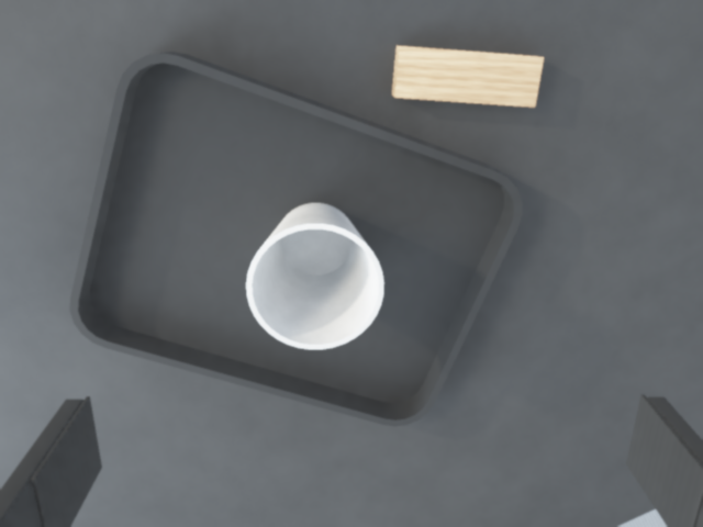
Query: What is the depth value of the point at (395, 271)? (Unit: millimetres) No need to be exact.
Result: 460
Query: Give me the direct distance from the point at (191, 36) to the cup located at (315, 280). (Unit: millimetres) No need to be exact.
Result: 186
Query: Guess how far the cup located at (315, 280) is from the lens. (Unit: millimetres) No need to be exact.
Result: 447
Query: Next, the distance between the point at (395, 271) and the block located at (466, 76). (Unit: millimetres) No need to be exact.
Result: 149
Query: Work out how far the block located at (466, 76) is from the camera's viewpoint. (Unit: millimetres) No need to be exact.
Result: 398
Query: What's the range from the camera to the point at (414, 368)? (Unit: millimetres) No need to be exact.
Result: 492
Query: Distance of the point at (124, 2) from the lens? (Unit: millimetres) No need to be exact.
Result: 387
